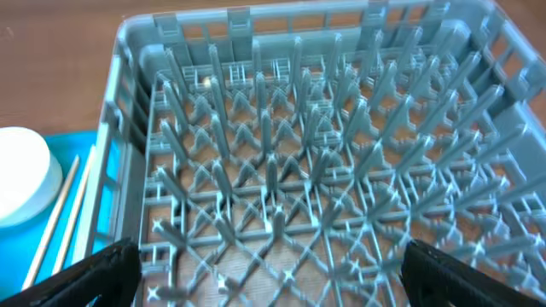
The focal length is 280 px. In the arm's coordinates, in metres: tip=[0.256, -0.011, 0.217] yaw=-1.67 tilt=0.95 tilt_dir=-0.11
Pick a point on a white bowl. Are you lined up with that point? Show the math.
White bowl: pixel (31, 173)
Where the gripper would land if lowered straight down: (269, 292)
Gap right in the image ≈ -0.267 m
Gap up in the image ≈ 0.113 m
Image right, in the arm's axes = (cos(yaw), sin(yaw)) = (cos(-1.67), sin(-1.67)) = (-0.099, -0.995)
Image up, in the arm's axes = (-sin(yaw), cos(yaw)) = (0.995, -0.099)
Move = gap right × image right + gap up × image up = -0.267 × (-0.099, -0.995) + 0.113 × (0.995, -0.099) = (0.139, 0.254) m
Goal = tip + move = (0.256, -0.011) + (0.139, 0.254) = (0.395, 0.243) m
Distance to move = √(0.139² + 0.254²) = 0.290 m
Lined up (within 0.02 m)? 0.290 ≥ 0.02, so no
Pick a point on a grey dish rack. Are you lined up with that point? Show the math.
Grey dish rack: pixel (328, 139)
Where the gripper would land if lowered straight down: (269, 292)
Gap right in the image ≈ 0.077 m
Gap up in the image ≈ 0.182 m
Image right, in the arm's axes = (cos(yaw), sin(yaw)) = (cos(-1.67), sin(-1.67)) = (-0.099, -0.995)
Image up, in the arm's axes = (-sin(yaw), cos(yaw)) = (0.995, -0.099)
Move = gap right × image right + gap up × image up = 0.077 × (-0.099, -0.995) + 0.182 × (0.995, -0.099) = (0.173, -0.095) m
Goal = tip + move = (0.256, -0.011) + (0.173, -0.095) = (0.429, -0.106) m
Distance to move = √(0.173² + (-0.095)²) = 0.197 m
Lined up (within 0.02 m)? 0.197 ≥ 0.02, so no
